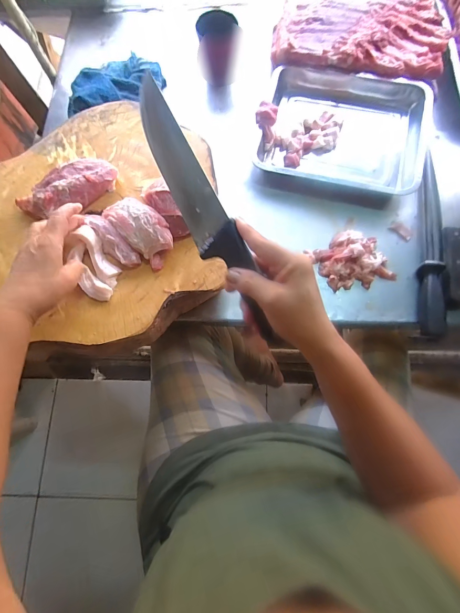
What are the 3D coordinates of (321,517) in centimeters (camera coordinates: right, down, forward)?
(7.6, 17.7, 25.2)

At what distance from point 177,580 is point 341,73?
31.90 inches

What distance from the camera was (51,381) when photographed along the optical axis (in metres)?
1.14

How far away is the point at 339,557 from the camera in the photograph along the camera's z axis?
0.694 feet

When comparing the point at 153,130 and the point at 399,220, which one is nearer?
the point at 153,130

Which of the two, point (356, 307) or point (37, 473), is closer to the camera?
point (356, 307)

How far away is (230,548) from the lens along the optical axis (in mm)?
228

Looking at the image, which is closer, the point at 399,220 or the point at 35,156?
the point at 35,156

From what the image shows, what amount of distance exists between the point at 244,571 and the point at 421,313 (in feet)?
1.45

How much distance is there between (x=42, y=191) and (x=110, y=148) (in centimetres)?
13.8

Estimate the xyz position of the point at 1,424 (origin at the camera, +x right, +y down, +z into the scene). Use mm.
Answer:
(-232, 120, 305)

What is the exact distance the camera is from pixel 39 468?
1.06m

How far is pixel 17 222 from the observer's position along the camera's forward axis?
0.45m

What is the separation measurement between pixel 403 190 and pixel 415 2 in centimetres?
41.6

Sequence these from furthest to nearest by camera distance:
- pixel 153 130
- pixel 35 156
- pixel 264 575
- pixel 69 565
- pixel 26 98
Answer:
1. pixel 69 565
2. pixel 26 98
3. pixel 35 156
4. pixel 153 130
5. pixel 264 575

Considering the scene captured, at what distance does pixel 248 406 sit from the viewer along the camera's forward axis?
20.59 inches

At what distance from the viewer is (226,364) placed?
21.97 inches

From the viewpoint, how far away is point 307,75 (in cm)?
61.4

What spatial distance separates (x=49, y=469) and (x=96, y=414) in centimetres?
23.7

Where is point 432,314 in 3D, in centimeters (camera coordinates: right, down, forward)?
(31.5, 1.3, 46.8)

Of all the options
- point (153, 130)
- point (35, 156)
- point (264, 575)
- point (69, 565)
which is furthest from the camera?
point (69, 565)

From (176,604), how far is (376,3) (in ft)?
3.15

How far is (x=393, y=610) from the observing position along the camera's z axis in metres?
0.18
